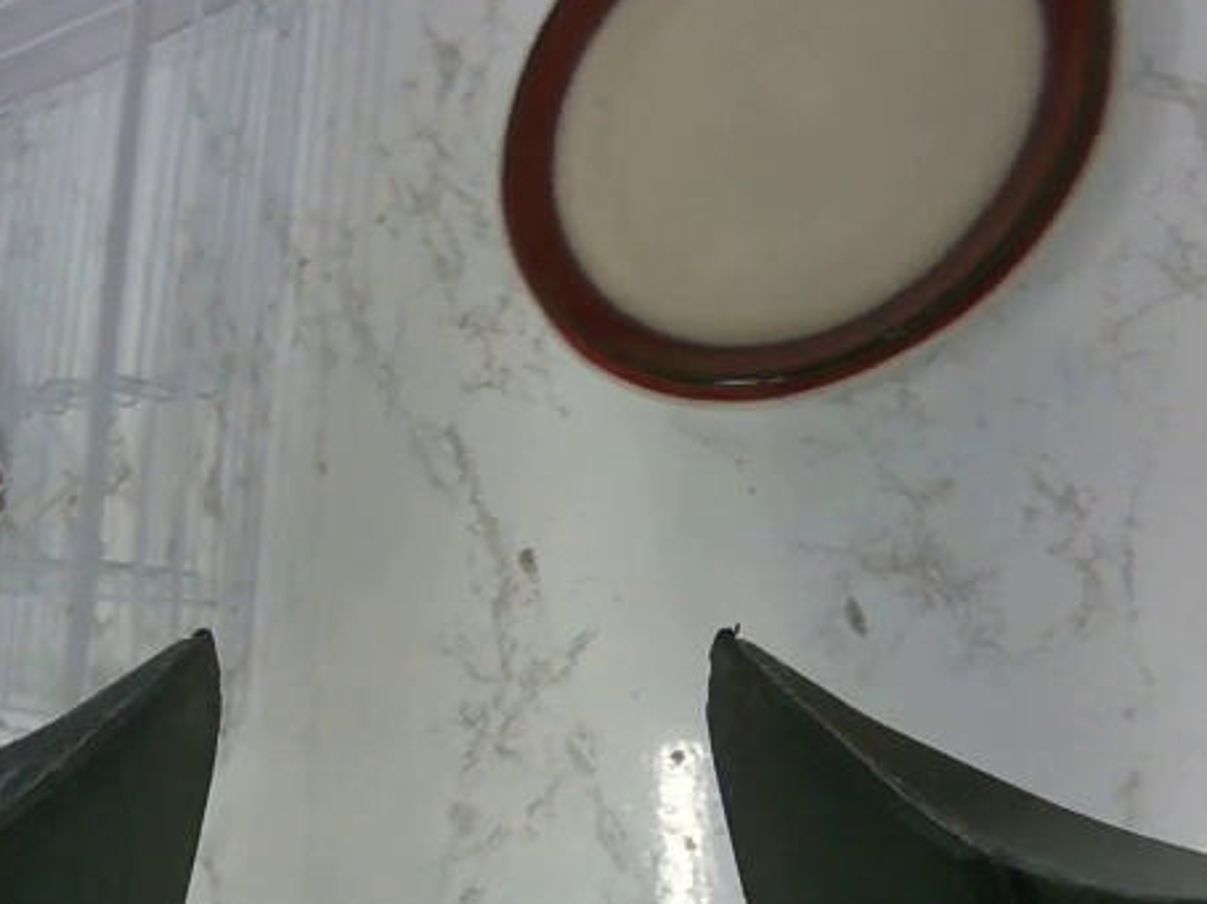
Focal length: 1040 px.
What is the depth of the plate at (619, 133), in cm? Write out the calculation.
Actual span ≈ 20.2 cm
Edges: (505, 140), (1094, 140)
Span in pixels = 1094 - 505 = 589 px
Depth = focal length × actual span / span in pixels = 1040 × 20.2 / 589 = 35.7 cm
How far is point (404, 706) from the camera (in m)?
0.44
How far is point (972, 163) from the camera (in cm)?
30.6
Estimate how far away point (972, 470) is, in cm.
33.4
